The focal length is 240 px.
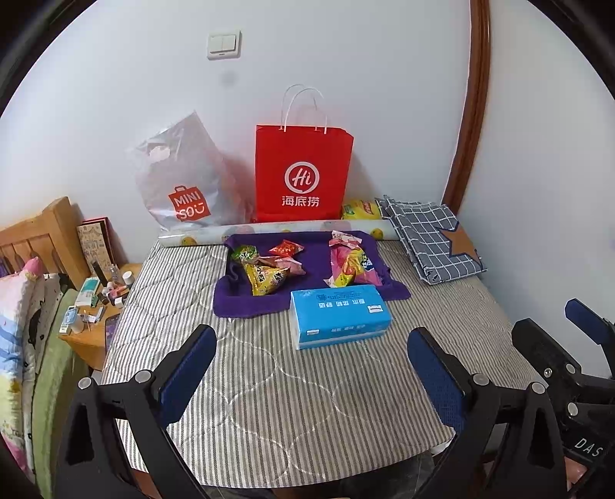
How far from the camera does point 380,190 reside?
752 millimetres

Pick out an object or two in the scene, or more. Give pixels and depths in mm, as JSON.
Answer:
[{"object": "striped table", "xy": [308, 414], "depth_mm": 284}]

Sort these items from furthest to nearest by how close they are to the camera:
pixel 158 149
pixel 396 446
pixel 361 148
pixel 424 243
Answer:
pixel 361 148, pixel 424 243, pixel 158 149, pixel 396 446

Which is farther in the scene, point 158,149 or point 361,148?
point 361,148

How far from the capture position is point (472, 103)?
1.748 ft

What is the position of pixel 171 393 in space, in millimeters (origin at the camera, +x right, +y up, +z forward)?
(-50, -47, 63)

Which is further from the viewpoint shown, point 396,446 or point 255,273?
point 255,273

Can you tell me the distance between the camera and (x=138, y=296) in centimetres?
40.6

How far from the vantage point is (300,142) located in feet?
1.633

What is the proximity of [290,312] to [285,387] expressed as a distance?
14.0 cm

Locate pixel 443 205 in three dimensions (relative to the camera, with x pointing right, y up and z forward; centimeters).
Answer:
(45.0, 19.1, 70.8)

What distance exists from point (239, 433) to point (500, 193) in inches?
34.91

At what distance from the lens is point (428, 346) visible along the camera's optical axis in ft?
0.296

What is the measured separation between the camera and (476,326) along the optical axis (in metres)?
0.430

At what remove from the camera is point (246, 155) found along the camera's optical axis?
60.9 centimetres

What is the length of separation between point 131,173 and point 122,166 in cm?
4.4

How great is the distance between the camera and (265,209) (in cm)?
60.0

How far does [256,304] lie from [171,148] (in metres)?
0.362
